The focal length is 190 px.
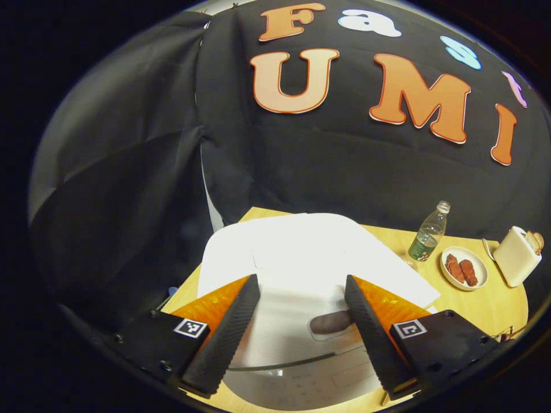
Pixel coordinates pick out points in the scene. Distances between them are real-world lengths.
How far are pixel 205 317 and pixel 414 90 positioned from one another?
26.01 inches

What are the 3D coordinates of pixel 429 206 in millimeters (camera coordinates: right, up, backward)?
(508, 1, -453)

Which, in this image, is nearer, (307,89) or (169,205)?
(307,89)

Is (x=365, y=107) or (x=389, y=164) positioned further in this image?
(x=389, y=164)

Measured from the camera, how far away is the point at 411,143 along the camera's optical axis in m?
0.394

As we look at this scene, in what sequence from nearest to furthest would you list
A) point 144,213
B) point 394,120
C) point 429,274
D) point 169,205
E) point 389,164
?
point 429,274 < point 394,120 < point 389,164 < point 144,213 < point 169,205

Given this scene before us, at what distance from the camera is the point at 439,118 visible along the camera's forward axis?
0.309 metres

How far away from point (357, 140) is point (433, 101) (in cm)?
30.5

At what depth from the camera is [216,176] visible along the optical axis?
2.593 feet

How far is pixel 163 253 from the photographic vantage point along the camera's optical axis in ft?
2.146

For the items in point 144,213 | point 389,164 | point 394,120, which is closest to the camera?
point 394,120

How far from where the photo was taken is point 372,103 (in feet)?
1.262

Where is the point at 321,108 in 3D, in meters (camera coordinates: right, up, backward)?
(0.122, 0.326, -0.449)

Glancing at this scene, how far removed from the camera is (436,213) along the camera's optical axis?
245 mm

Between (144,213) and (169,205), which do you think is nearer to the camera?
(144,213)

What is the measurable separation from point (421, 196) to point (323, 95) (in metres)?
0.475

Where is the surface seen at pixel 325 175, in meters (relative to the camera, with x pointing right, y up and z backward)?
(0.154, 0.110, -0.550)

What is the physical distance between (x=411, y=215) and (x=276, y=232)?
0.526 metres

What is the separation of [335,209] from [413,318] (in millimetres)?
550

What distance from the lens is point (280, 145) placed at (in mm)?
557

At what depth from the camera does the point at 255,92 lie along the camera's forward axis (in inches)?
19.32

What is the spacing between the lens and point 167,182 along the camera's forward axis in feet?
2.066

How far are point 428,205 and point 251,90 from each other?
750 mm
